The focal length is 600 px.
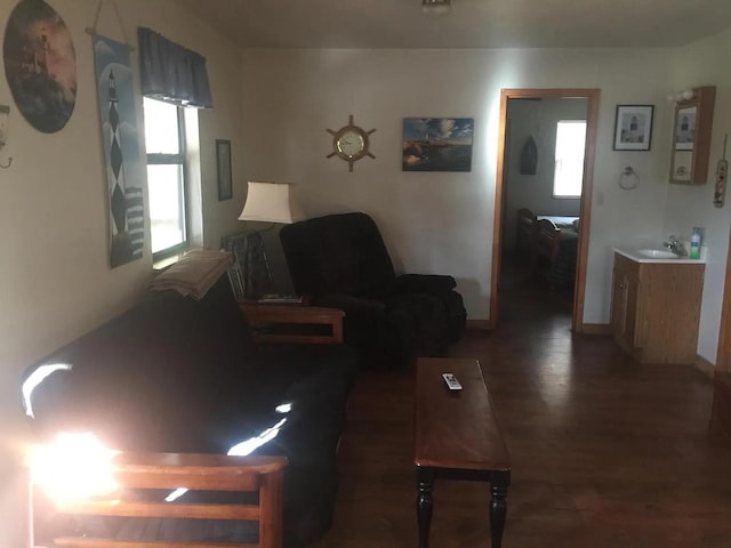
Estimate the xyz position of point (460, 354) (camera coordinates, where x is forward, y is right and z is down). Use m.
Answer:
(4.56, 0.72, 0.61)

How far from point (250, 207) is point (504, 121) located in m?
2.27

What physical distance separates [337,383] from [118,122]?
5.03 ft

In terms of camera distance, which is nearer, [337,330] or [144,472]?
[144,472]

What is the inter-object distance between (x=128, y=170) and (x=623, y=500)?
2.65 meters

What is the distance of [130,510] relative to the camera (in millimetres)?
1734

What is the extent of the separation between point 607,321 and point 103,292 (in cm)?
407

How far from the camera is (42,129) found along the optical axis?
6.93 ft

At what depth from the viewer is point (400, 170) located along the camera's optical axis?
5.03m

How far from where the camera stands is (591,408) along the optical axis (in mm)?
3619

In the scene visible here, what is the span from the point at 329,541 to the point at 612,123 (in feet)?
13.0

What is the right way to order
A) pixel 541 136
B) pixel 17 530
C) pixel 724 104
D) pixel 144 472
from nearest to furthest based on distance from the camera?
pixel 144 472
pixel 17 530
pixel 724 104
pixel 541 136

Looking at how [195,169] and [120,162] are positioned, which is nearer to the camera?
[120,162]

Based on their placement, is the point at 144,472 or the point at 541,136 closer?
the point at 144,472

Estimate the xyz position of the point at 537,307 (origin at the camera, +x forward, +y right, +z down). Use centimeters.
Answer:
(600, 170, 33)

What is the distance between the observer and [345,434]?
10.6 feet

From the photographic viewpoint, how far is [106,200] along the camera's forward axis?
2572mm

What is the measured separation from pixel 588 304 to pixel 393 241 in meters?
1.73

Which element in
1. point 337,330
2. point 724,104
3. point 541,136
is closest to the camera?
point 337,330

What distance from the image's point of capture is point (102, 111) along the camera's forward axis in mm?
2518

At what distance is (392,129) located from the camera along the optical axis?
4.96 m

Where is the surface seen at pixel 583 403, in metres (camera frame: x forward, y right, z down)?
(3.68, 1.33, 0.79)

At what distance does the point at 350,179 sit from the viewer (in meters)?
5.05
